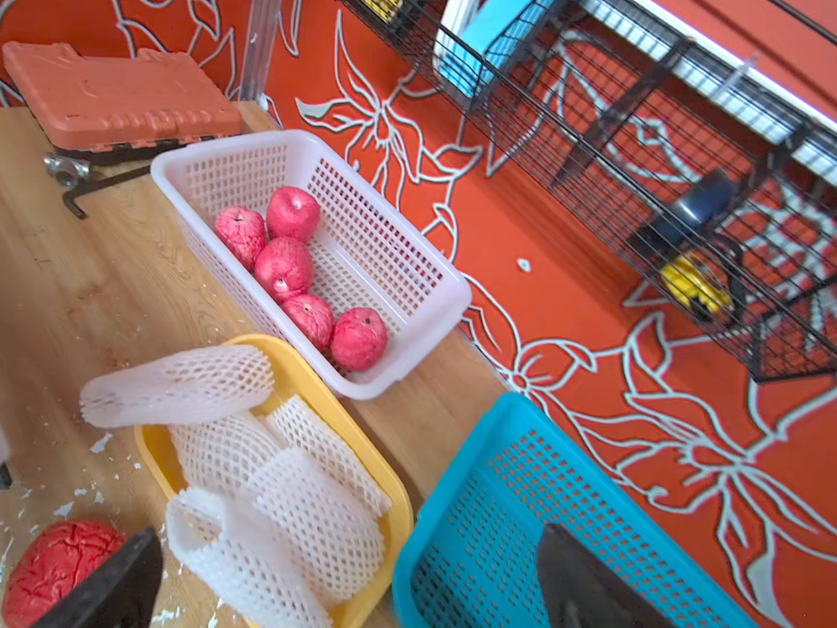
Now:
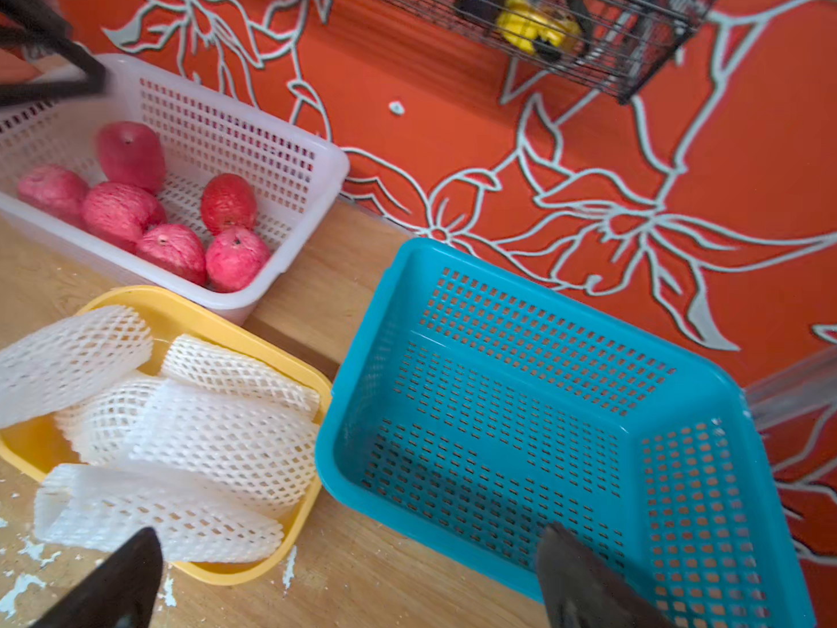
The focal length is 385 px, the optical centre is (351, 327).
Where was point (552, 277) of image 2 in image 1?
[617, 470]
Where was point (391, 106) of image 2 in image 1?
[519, 261]
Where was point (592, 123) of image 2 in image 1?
[705, 360]
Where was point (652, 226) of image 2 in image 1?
[735, 472]
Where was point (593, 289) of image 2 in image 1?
[656, 500]
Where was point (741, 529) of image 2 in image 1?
out of view
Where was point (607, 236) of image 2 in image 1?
[686, 460]
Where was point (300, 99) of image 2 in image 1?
[439, 219]
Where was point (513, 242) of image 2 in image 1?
[590, 421]
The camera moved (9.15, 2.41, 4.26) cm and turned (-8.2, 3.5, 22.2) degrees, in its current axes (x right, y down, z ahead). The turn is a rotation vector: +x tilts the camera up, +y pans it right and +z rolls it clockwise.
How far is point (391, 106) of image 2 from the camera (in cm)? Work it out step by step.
Same point in image 1: (519, 261)
Lens distortion: small, but non-square pixels can throw off triangulation
Estimated depth ≈ 49.8 cm
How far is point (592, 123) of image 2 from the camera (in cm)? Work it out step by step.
Same point in image 1: (705, 360)
Lens distortion: small, but non-square pixels can throw off triangulation
Estimated depth ≈ 40.8 cm
